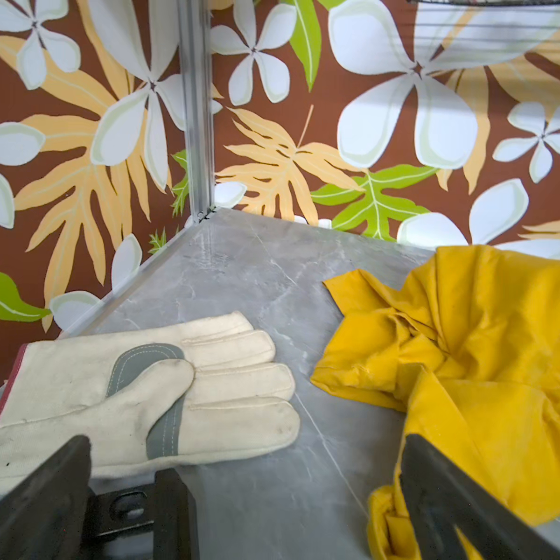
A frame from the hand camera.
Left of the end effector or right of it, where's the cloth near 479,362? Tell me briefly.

The cloth near 479,362? right.

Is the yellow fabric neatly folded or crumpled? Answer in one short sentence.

The yellow fabric is crumpled.

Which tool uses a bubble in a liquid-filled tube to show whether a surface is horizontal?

A spirit level

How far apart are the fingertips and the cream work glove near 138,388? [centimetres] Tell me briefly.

The fingertips are 19.1 cm from the cream work glove near 138,388.

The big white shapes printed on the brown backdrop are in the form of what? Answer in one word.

Flowers

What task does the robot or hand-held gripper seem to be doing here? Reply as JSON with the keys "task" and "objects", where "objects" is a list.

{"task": "reaching in to handle or pick up items on a surface", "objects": ["cream work glove", "yellow cloth"]}

